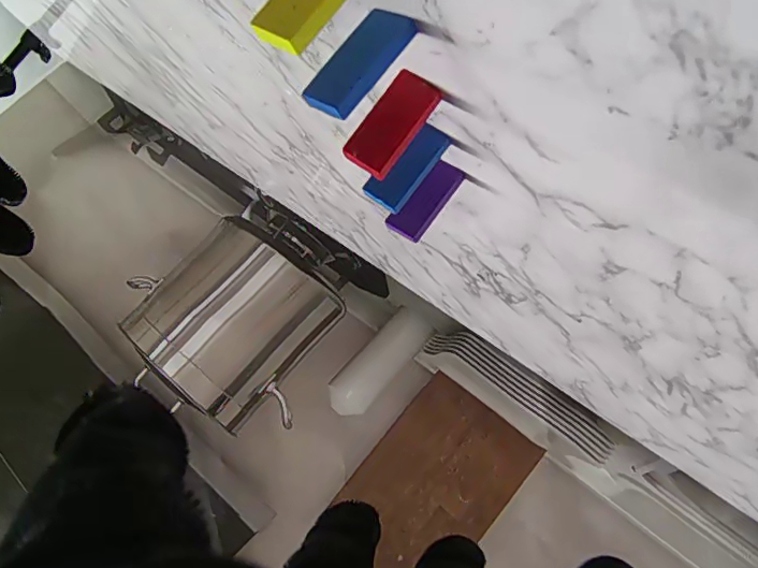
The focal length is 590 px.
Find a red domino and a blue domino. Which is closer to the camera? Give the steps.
Red domino: pixel (395, 118), depth ≈ 24.4 cm
Blue domino: pixel (358, 64), depth ≈ 21.3 cm
Compare the depths: 21.3 < 24.4
Closer: blue domino
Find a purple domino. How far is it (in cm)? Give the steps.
Position in the image: (438, 183)
Endpoints: (399, 233), (453, 166)
Apparent span = √((453 − 399)² + (233 − 166)²) = 86 px
Real span ≈ 4.4 cm
Depth = focal length × real span / apparent span = 590 × 4.4 / 86 = 30.2 cm
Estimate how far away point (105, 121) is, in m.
1.014
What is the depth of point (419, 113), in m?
0.242
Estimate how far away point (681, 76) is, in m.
0.151
